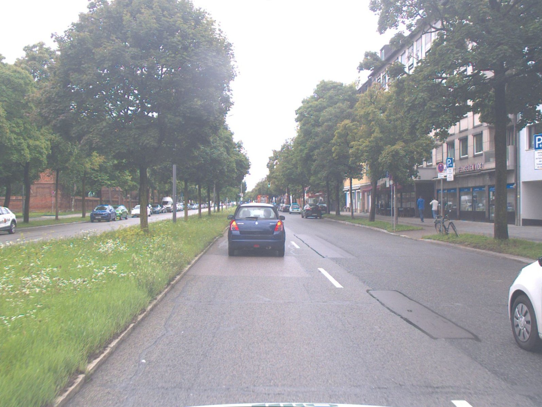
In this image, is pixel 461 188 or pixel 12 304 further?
pixel 461 188

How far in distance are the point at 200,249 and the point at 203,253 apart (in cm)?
20

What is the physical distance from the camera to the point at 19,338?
4.86 meters

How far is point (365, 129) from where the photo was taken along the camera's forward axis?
38978 millimetres

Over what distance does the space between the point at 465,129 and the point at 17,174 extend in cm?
3815

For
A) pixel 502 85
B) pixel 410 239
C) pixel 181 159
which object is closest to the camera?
pixel 502 85

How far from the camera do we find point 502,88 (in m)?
19.0

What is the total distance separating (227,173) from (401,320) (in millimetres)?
34678

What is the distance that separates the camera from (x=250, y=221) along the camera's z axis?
1511 centimetres

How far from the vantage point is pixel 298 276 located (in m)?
11.6

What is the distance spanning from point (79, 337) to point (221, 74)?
14548 millimetres

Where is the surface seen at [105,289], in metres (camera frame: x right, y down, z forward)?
(-2.13, 1.05, 7.05)

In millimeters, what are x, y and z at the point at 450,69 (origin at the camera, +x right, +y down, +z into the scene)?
(5534, -3933, 16874)

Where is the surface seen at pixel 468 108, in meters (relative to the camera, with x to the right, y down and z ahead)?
(7.34, -3.36, 20.36)

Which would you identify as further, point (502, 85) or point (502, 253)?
point (502, 85)

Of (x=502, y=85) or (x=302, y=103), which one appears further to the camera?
(x=302, y=103)

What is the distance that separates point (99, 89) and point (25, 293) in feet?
38.4

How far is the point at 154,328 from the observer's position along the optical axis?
670cm

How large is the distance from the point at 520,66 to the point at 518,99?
9.55 ft

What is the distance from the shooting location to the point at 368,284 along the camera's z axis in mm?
10559

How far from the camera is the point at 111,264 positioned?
9.61m

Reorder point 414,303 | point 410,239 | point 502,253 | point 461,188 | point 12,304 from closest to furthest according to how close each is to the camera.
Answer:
point 12,304 → point 414,303 → point 502,253 → point 410,239 → point 461,188

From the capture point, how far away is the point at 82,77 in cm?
1784
